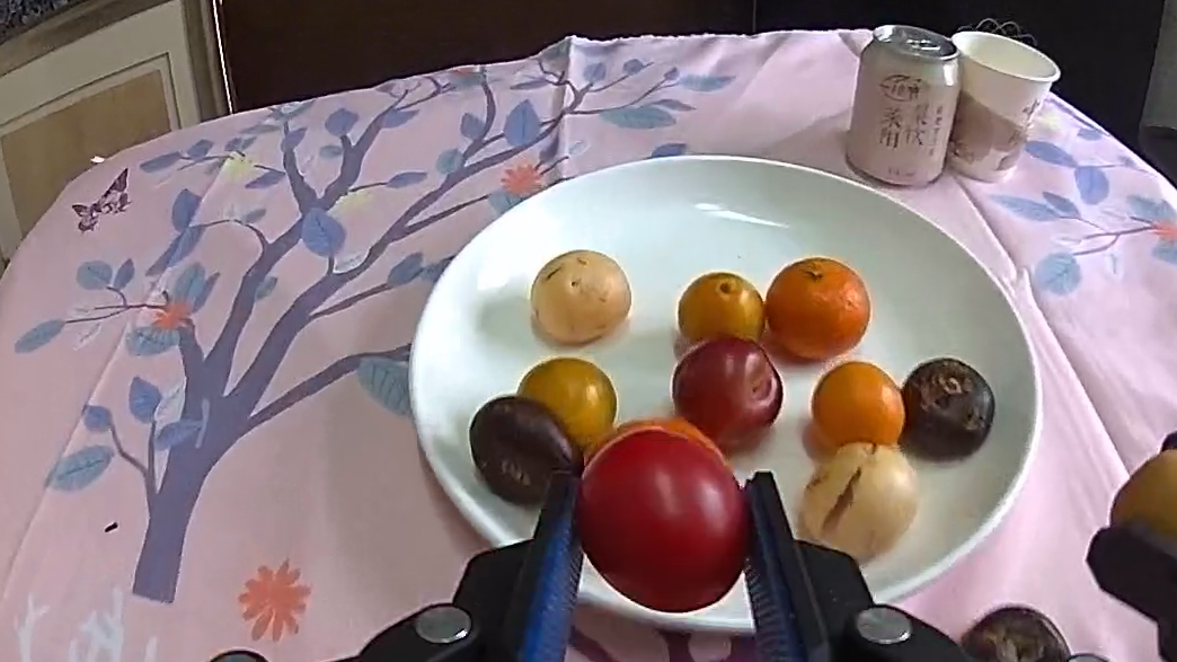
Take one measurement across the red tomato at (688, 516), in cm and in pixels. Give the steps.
Real span ≈ 2.7 cm
Edge pixels: (580, 516), (748, 516)
Span in pixels = 748 − 580 = 168 px
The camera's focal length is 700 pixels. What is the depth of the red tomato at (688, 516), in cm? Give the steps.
Depth = focal length × real span / span in pixels = 700 × 2.7 / 168 = 11.3 cm
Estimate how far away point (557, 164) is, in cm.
42.1
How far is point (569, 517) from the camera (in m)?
0.110
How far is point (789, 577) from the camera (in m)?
0.090
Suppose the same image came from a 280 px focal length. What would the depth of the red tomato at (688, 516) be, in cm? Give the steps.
Depth = focal length × real span / span in pixels = 280 × 2.7 / 168 = 4.5 cm
